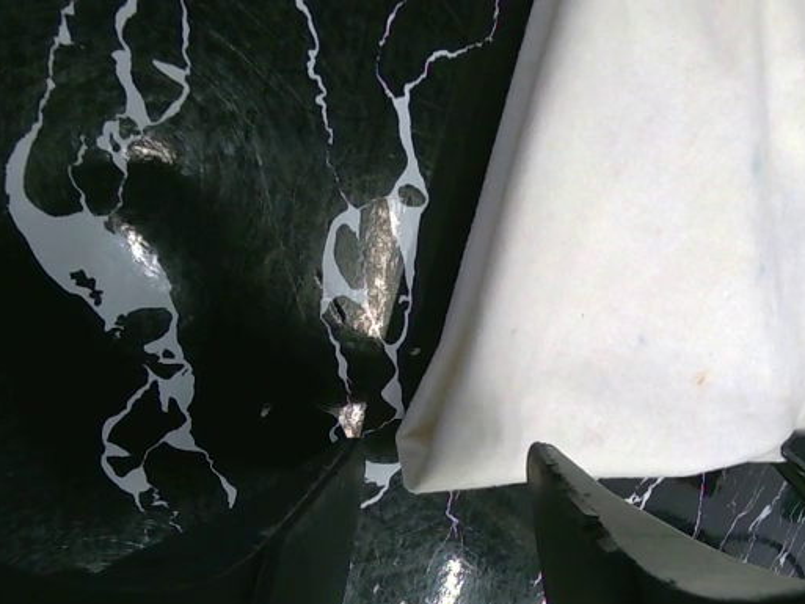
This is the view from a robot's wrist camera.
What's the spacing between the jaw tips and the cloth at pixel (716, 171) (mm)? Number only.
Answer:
115
